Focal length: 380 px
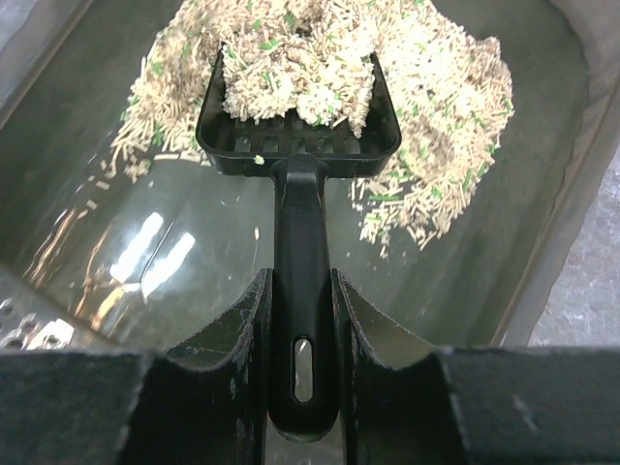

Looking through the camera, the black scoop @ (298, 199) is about sixteen centimetres away.
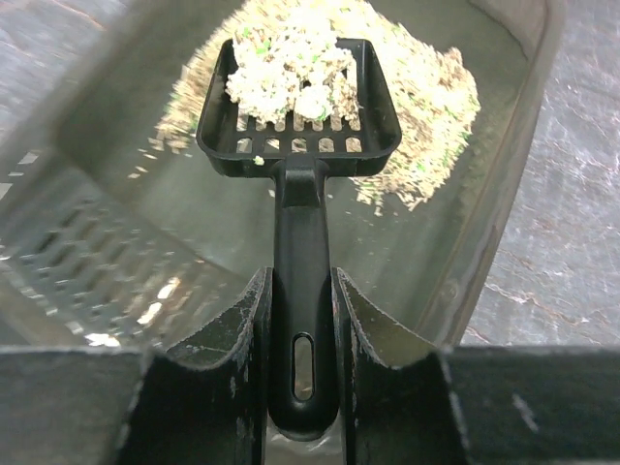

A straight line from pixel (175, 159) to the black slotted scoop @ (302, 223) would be seventeen centimetres long.
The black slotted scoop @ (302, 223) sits fifteen centimetres from the camera.
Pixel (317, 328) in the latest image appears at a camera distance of twelve centimetres.
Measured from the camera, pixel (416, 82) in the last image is thirty-three centimetres away.
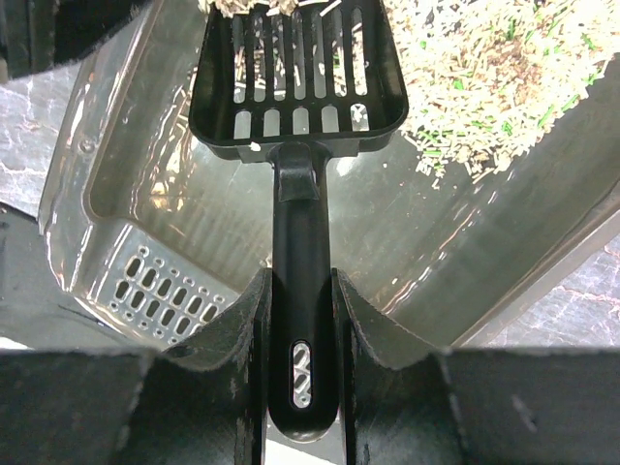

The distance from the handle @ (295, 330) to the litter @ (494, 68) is twenty centimetres.
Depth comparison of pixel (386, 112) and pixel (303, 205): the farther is pixel (386, 112).
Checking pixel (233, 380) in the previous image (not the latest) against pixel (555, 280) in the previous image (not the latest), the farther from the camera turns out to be pixel (555, 280) in the previous image (not the latest).
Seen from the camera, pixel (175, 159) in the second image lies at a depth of twenty-eight centimetres.
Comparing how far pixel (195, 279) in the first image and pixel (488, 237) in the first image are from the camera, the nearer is pixel (195, 279) in the first image.
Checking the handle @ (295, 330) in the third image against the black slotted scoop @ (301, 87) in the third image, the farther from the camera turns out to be the black slotted scoop.
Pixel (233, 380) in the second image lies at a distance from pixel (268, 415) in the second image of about six centimetres.
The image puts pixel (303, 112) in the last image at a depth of nineteen centimetres.
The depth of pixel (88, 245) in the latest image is twenty centimetres.
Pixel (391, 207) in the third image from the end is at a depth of twenty-five centimetres.
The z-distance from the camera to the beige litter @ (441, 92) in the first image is twenty-six centimetres.
